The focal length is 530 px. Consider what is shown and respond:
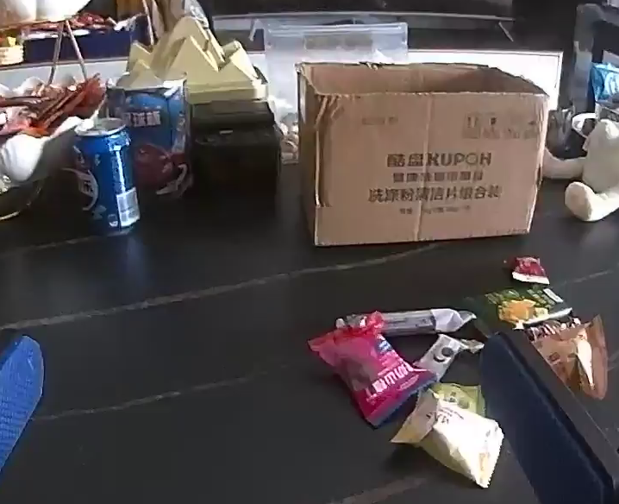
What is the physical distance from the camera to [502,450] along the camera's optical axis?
1.030ft

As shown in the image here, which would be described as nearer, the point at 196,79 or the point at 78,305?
the point at 78,305

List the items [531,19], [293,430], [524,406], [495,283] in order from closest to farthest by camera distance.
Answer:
[524,406] < [293,430] < [495,283] < [531,19]

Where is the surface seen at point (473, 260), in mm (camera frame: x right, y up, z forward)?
(161, -11, 503)

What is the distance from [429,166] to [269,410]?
0.262 meters

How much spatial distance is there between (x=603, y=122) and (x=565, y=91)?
1.313 meters

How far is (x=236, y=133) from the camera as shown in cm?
60.9

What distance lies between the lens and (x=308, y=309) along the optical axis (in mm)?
441

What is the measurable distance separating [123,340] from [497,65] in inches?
62.23

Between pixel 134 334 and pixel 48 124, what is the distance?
0.910ft

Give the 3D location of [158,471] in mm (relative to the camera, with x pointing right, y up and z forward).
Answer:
(-89, -138, 298)

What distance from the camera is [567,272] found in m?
0.480

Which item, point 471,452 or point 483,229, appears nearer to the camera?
point 471,452

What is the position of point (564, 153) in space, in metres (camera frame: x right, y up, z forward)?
(0.381, 0.135, 0.714)

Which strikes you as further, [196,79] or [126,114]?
[196,79]

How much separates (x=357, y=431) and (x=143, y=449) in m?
0.137

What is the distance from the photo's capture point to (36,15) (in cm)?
54.0

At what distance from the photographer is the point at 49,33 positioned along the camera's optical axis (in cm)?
142.8

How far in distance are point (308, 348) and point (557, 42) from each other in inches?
69.54

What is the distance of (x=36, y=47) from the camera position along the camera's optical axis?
143.7 cm

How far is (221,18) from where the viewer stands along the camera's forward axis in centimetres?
172.2

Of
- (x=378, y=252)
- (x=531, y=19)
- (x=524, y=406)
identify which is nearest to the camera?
(x=524, y=406)

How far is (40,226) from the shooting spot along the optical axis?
0.542 meters
